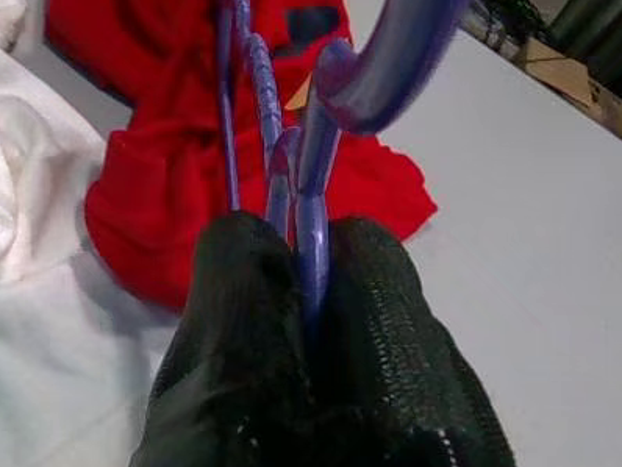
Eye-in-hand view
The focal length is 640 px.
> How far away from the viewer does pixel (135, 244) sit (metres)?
0.204 m
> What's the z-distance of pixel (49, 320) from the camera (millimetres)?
180 mm
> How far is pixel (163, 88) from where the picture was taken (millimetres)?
243 mm
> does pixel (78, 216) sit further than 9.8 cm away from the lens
Yes
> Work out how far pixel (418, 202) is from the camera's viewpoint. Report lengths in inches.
13.2 in
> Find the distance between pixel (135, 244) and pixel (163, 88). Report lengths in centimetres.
7.2 cm
